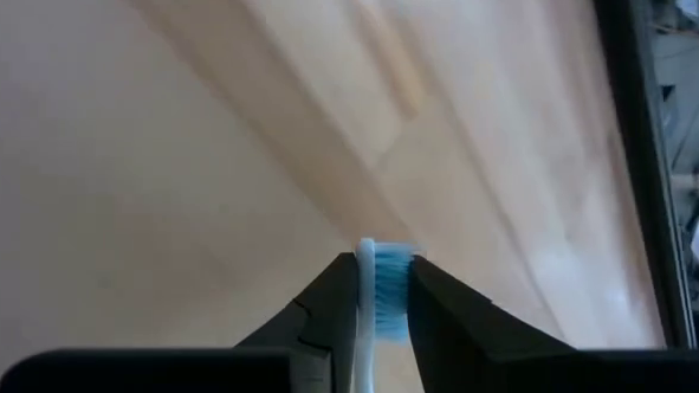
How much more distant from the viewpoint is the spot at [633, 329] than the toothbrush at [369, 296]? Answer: 0.24m
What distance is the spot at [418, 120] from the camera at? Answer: 0.14m
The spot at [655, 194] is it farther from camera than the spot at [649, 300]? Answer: No
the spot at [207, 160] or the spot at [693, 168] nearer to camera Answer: The spot at [207, 160]
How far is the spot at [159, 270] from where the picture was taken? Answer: 0.09m
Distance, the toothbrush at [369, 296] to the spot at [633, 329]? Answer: 0.35m
